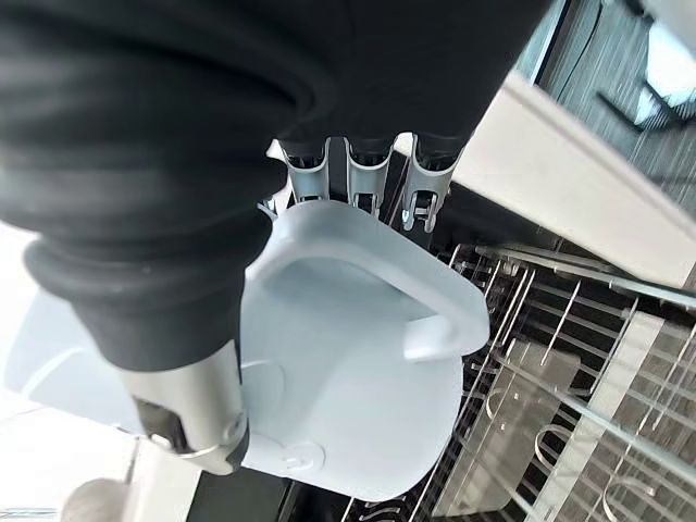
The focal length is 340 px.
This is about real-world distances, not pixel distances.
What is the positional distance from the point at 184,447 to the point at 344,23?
0.293 ft

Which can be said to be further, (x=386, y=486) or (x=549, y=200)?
(x=549, y=200)

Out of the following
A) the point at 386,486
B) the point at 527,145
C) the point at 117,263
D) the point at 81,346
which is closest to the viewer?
the point at 117,263

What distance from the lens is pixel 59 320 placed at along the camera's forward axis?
3.94 inches

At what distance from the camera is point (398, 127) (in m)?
0.077

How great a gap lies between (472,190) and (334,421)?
0.283m

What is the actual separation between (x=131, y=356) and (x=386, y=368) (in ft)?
0.275

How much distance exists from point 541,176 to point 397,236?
0.336m

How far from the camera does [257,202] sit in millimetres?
60

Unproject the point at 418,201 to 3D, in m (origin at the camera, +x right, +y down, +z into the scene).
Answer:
(0.038, -0.034, 0.150)

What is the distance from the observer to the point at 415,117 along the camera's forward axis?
7.3 cm

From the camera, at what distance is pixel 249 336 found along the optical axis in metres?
0.109

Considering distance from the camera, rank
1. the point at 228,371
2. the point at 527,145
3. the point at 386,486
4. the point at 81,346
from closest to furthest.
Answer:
the point at 228,371
the point at 81,346
the point at 386,486
the point at 527,145

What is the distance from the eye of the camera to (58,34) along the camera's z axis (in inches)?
1.39

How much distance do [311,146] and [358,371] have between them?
0.274 feet

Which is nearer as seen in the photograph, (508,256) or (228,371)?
(228,371)

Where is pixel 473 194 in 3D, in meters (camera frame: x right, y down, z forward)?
(0.138, -0.083, 0.333)

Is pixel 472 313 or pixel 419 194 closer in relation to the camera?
pixel 472 313

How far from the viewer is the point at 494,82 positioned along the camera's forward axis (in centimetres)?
6.6

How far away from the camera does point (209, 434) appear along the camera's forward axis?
0.080m

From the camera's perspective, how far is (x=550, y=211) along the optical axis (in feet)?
1.241

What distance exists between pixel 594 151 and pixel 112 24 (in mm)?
476

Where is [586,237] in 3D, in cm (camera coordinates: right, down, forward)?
(30.4, -5.0, 41.0)
